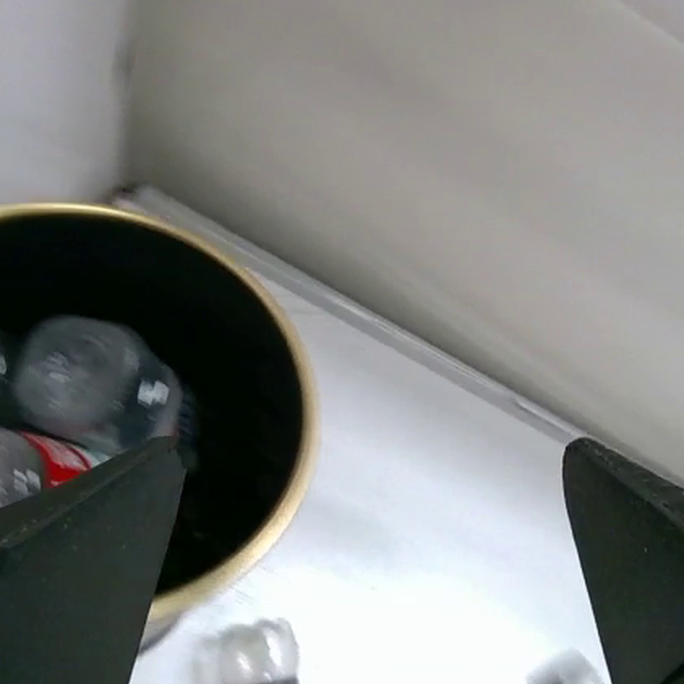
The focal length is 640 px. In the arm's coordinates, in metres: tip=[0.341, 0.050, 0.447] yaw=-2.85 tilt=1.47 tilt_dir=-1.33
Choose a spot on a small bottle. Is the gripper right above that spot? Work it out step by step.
Small bottle: pixel (248, 666)
Where the gripper would land: (195, 607)
Error right in the image ~ 0.086 m
Error up in the image ~ 0.008 m, ignoring height (the point only appears below the landing spot because of the viewpoint)
Image right, in the arm's axes = (cos(yaw), sin(yaw)) = (cos(-2.85), sin(-2.85)) = (-0.958, -0.287)
Image up, in the arm's axes = (-sin(yaw), cos(yaw)) = (0.287, -0.958)
Move = error right * image right + error up * image up = 0.086 * (-0.958, -0.287) + 0.008 * (0.287, -0.958) = (-0.080, -0.032) m
New position = tip + move = (0.341, 0.050) + (-0.080, -0.032) = (0.261, 0.018) m
Distance to move = sqrt((-0.080)**2 + (-0.032)**2) = 0.086 m
Lined up (within 0.02 m)? 0.086 >= 0.02, so no
